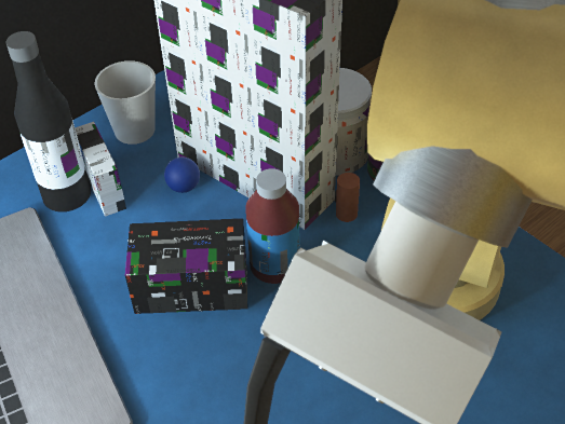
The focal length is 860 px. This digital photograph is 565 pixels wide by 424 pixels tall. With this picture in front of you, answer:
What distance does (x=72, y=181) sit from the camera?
98.9cm

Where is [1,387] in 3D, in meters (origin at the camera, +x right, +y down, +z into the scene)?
(-0.280, 0.176, 0.842)

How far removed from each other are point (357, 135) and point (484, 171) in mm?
586

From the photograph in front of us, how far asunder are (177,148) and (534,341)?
47.0 cm

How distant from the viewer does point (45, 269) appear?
0.944 metres

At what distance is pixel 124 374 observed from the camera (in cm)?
86.6

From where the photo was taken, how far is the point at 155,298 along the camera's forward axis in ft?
2.939

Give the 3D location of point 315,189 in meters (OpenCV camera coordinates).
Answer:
(0.037, -0.025, 0.964)

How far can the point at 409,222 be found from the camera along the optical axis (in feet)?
1.459

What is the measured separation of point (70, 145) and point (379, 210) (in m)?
0.363

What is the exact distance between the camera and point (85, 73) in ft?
4.540

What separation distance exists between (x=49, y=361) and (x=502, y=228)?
57.1cm

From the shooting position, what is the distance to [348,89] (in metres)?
0.995

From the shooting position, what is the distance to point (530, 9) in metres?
0.413

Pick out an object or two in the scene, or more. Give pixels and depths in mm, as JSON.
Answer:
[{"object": "cup", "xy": [131, 111], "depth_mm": 1043}, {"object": "box", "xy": [187, 265], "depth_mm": 871}, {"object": "bottle", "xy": [46, 130], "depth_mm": 920}]
